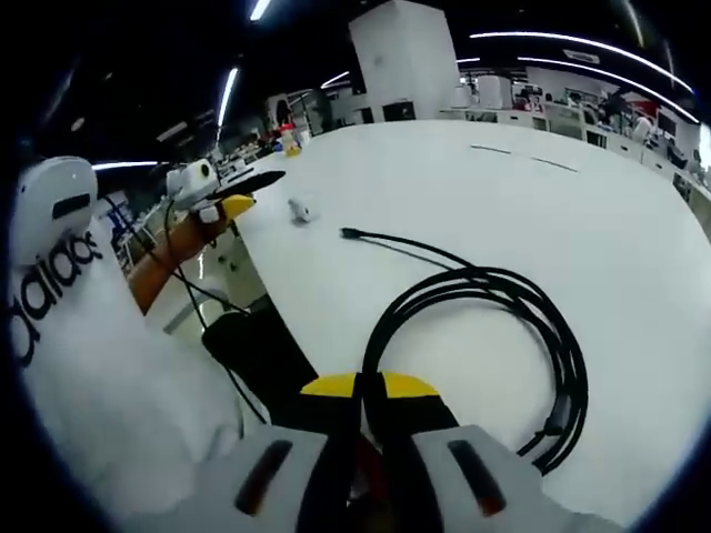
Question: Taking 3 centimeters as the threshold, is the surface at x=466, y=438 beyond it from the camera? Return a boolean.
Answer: True

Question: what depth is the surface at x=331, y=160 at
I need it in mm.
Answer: Estimated at 679 millimeters.

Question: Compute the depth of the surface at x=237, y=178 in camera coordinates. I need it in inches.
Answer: Estimated at 42.2 inches.

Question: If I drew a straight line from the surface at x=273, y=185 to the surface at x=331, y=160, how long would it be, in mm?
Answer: Just about 200 millimeters.

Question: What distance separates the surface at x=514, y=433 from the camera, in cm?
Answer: Roughly 8.7 centimeters.

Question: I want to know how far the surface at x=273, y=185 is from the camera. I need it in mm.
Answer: Estimated at 620 millimeters.

